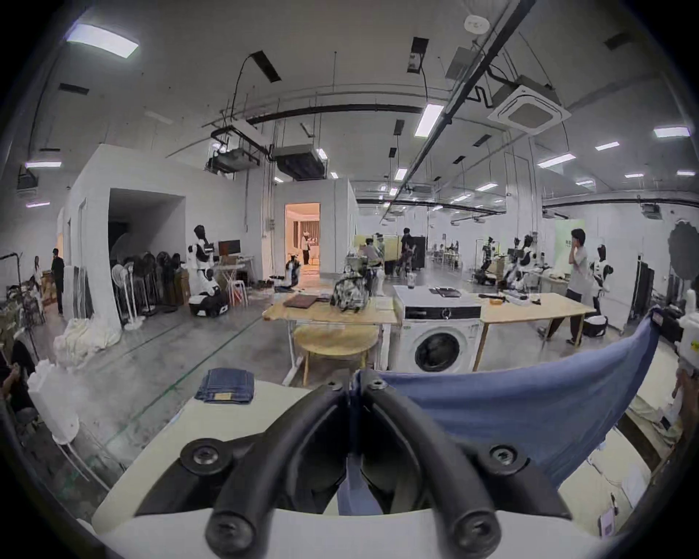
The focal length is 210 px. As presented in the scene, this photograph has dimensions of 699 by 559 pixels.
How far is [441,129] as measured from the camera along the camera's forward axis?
3207mm

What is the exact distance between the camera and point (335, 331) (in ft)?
6.133

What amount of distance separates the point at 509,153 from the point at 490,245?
3261mm

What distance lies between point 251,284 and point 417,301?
5.213m

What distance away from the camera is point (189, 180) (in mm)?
3419

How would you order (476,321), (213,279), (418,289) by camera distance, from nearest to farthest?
(476,321)
(418,289)
(213,279)

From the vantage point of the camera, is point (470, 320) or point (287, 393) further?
point (470, 320)

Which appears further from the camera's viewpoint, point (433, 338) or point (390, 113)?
point (390, 113)

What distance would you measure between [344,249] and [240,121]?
4.442 meters

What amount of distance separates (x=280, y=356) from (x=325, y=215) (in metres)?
4.817

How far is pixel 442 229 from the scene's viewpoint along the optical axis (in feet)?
24.367

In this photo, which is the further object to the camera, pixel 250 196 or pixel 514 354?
pixel 250 196

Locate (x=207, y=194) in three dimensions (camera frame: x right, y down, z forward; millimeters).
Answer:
(-3562, -2156, 4111)

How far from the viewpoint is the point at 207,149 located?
4035mm

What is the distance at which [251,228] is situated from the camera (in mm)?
5479

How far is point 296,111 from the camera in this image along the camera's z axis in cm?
291.2

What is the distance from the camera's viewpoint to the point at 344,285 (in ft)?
5.168

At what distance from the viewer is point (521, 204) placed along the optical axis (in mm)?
4715

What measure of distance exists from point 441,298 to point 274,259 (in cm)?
582.5

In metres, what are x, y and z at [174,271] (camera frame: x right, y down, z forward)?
(-3.596, -0.173, 3.247)

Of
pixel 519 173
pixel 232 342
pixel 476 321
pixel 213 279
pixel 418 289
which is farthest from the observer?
pixel 519 173

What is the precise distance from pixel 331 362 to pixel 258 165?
5657 mm

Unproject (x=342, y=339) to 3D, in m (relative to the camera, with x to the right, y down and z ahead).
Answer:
(-0.061, 0.508, 1.736)
